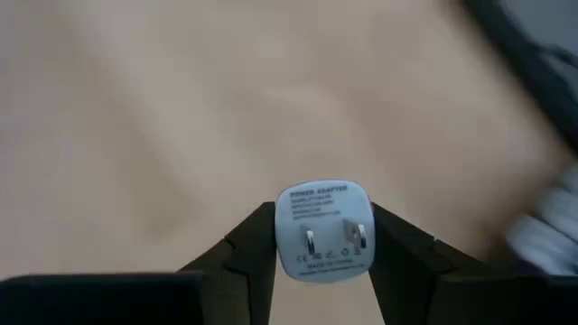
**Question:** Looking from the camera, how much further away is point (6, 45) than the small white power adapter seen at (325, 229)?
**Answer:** Roughly 14 cm.

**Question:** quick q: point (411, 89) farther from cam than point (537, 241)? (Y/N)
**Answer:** Y

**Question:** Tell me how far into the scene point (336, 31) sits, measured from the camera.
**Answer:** 27 cm from the camera.

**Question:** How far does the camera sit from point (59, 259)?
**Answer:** About 21 cm.

